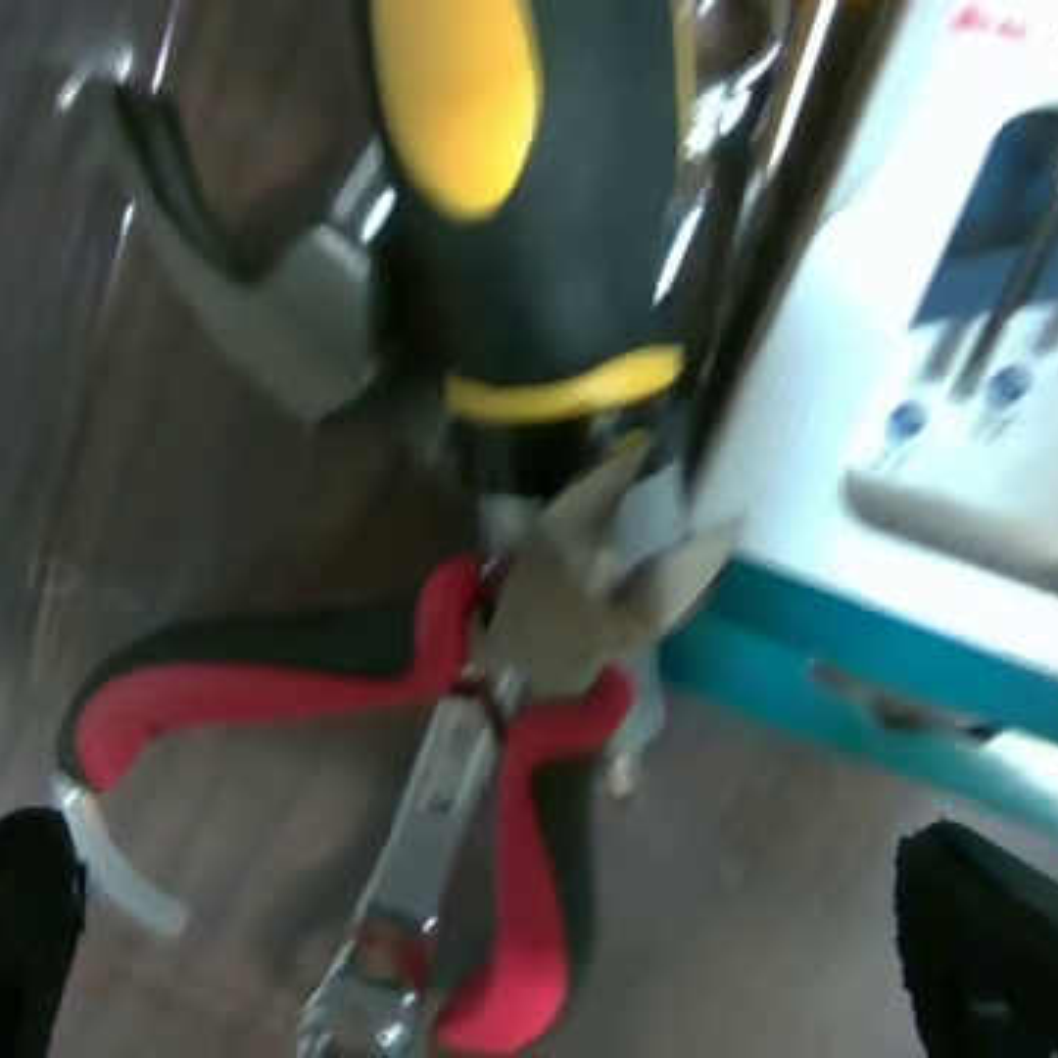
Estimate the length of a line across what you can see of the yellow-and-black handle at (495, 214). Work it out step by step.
Physical span ≈ 2.4 cm
Edges: (398, 214), (665, 214)
Span in the image = 665 - 398 = 267 px
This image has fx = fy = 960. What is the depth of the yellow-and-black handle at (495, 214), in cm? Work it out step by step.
Depth = focal length × physical span / span in the image = 960 × 2.4 / 267 = 8.6 cm
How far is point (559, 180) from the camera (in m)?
0.082
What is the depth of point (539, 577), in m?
0.101
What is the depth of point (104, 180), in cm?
13.4
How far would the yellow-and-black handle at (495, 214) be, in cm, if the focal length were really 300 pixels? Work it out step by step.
Depth = focal length × physical span / span in the image = 300 × 2.4 / 267 = 2.7 cm
